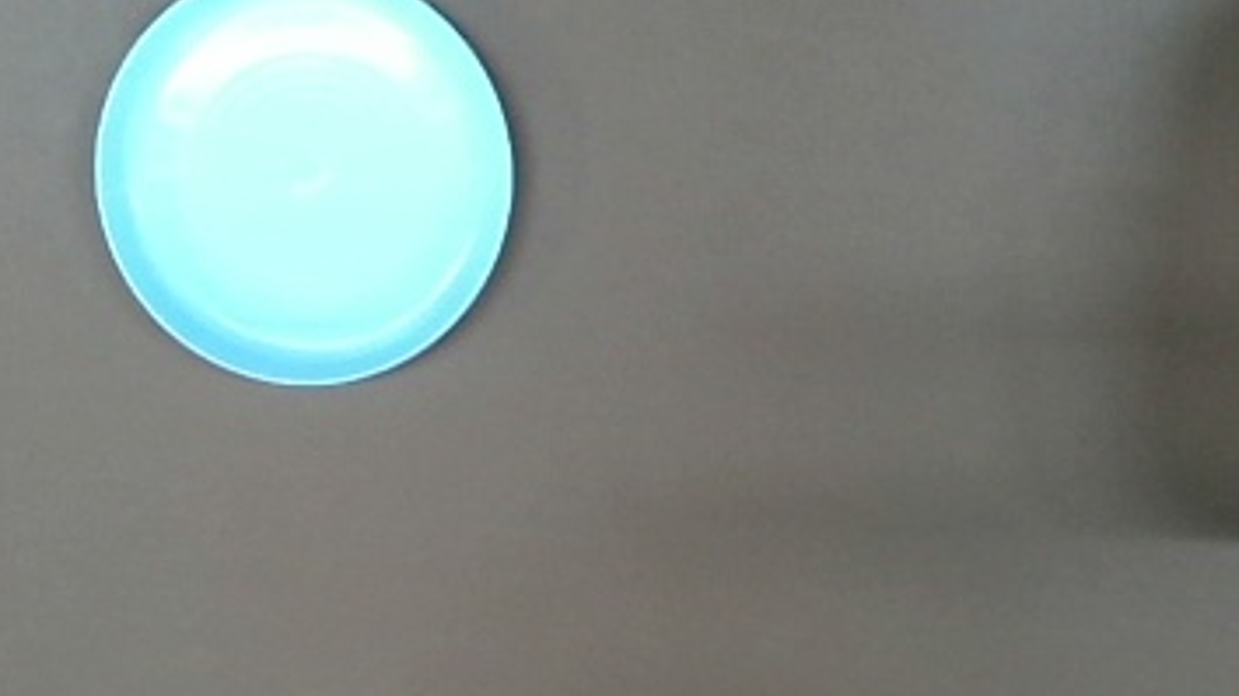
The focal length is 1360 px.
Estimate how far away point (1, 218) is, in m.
0.63
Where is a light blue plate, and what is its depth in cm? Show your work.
Location: (302, 134)
Opposite edges: (154, 23), (454, 322)
Span in pixels = sqrt((454 - 154)**2 + (322 - 23)**2) = 424 px
Real span ~ 18.6 cm
Depth = focal length * real span / span in pixels = 1360 * 18.6 / 424 = 59.7 cm
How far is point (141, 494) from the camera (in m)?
0.65
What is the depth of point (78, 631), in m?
0.66
